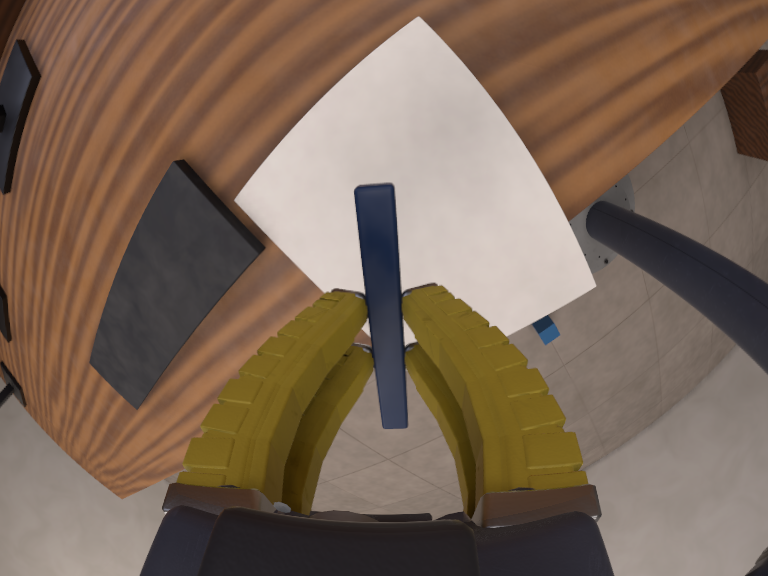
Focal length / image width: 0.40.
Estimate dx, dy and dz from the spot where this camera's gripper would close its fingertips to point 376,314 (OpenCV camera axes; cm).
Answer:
(-0.5, -0.9, -0.9)

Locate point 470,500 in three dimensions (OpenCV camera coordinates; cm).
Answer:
(2.6, 6.4, 7.3)

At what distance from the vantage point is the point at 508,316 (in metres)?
0.321

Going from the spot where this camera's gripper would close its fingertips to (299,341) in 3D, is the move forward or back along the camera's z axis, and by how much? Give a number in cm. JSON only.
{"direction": "back", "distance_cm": 4.1}

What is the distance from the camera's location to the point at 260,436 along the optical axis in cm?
6.7

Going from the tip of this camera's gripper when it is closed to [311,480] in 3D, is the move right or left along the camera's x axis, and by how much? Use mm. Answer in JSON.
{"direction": "left", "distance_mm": 27}

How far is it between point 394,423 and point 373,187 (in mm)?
132

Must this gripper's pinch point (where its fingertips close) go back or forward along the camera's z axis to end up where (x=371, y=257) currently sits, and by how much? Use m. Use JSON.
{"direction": "back", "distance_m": 0.021}

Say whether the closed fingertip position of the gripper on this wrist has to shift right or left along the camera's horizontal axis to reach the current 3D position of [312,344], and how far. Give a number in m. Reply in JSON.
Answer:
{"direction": "left", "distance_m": 0.027}

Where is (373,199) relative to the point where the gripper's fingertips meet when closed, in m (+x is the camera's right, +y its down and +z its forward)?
(-0.006, -0.055, -0.032)

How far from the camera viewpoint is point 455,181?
25.3cm

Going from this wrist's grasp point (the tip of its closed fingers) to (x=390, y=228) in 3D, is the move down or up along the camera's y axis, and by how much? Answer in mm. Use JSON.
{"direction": "up", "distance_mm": 44}

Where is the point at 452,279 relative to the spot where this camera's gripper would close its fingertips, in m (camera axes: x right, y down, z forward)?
(0.069, -0.030, 0.163)

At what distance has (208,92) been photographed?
0.799ft

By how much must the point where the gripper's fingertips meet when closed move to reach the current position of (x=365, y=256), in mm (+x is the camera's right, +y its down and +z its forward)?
(-9, -34, -21)

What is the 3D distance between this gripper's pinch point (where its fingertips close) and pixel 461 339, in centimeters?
5.4

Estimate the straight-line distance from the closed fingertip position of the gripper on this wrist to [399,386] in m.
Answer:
0.033

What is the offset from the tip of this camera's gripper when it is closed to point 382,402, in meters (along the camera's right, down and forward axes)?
(-0.002, 0.043, 0.016)
